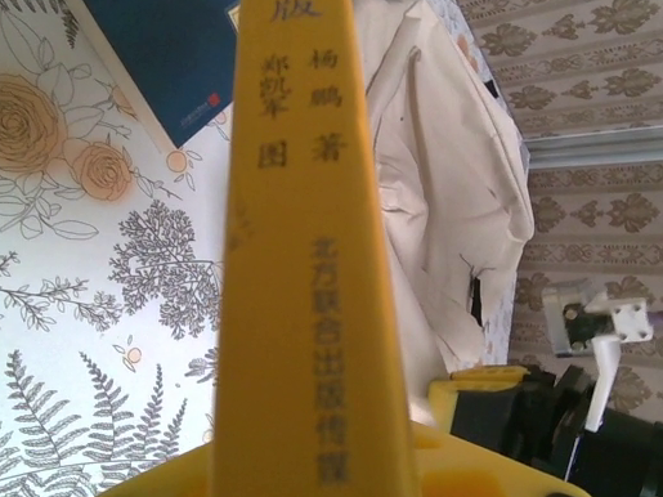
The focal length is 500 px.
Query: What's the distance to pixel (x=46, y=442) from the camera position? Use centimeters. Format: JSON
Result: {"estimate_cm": 21.2}
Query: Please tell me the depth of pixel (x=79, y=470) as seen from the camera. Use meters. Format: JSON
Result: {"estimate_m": 0.223}
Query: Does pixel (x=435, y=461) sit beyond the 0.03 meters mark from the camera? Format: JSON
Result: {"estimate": true}
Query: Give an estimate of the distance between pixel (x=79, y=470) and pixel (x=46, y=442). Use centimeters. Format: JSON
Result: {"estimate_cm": 2.2}
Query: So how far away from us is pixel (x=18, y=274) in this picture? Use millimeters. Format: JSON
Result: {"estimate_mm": 202}
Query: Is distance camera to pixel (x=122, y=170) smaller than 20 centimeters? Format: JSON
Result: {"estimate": false}
